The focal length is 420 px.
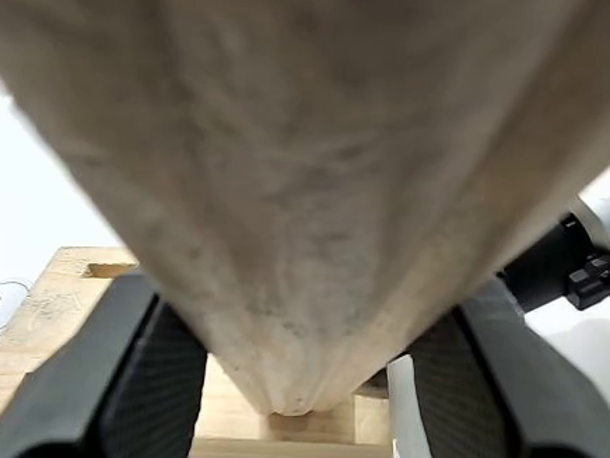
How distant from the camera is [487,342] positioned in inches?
2.40

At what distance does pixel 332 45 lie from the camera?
0.118 feet

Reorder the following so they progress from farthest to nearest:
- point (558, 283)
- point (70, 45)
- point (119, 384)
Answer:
point (558, 283) > point (119, 384) > point (70, 45)

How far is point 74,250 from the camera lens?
0.25 meters

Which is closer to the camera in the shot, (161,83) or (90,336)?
(161,83)

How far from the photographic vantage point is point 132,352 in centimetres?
6.0

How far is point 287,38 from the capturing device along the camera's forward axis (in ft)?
0.12

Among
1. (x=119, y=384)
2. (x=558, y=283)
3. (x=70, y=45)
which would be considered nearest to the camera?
(x=70, y=45)

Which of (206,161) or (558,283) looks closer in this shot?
(206,161)

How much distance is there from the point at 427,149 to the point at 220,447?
6.86 inches

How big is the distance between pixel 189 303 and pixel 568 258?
176mm

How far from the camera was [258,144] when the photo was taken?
1.67 inches

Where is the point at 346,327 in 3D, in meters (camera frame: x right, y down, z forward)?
(0.007, 0.016, 0.068)

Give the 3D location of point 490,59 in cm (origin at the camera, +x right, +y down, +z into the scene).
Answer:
(1.6, -1.5, 3.8)

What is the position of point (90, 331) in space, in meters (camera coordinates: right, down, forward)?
(-0.032, 0.015, 0.062)

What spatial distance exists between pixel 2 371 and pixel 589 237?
277mm

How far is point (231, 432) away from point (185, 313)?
13.2cm

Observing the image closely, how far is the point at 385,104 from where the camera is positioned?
0.04 m

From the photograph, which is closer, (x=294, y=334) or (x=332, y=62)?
(x=332, y=62)

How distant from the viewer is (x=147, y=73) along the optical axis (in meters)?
0.04

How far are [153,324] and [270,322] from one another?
0.058 ft

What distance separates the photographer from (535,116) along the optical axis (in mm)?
43
